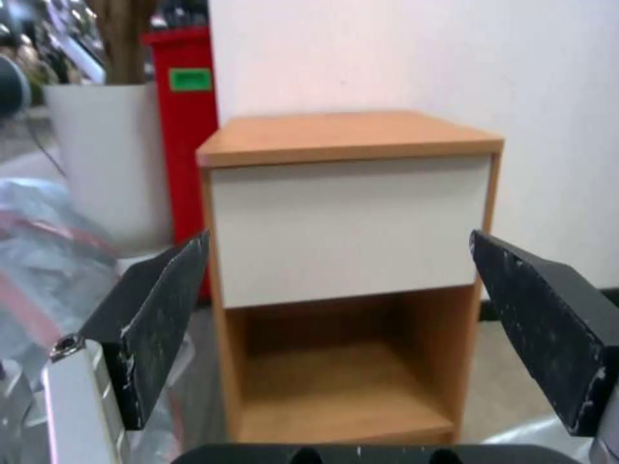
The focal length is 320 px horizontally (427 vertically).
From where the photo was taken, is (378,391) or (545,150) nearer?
(378,391)

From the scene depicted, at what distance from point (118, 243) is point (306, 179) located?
84.8 centimetres

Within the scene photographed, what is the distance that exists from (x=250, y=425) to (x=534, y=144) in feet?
2.679

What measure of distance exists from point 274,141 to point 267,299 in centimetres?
15.8

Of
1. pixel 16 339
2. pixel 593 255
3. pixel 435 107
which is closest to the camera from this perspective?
pixel 16 339

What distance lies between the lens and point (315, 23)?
2.139 feet

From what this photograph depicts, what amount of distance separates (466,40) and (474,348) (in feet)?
1.856

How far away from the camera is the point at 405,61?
0.691m

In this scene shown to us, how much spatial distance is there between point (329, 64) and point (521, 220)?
0.604 m

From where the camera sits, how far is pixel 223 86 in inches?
26.32

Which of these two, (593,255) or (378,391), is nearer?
(378,391)

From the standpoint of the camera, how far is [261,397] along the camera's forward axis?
0.598 meters

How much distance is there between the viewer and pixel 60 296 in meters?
0.637

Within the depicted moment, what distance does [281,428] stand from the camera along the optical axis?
0.544 meters

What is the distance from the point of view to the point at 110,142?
2.909 feet

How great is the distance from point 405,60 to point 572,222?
0.599 meters

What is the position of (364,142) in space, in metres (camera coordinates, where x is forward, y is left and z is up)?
(0.379, -0.065, 0.080)

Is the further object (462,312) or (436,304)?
(436,304)

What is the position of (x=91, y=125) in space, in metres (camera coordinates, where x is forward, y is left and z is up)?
(0.867, 0.608, 0.219)

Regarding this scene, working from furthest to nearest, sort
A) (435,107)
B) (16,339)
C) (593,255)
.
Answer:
(593,255)
(435,107)
(16,339)

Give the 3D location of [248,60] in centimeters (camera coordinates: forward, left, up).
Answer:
(66.0, 12.9, 26.9)

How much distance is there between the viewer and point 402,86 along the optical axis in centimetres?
70.6

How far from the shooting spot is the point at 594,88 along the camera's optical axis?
2.466 feet
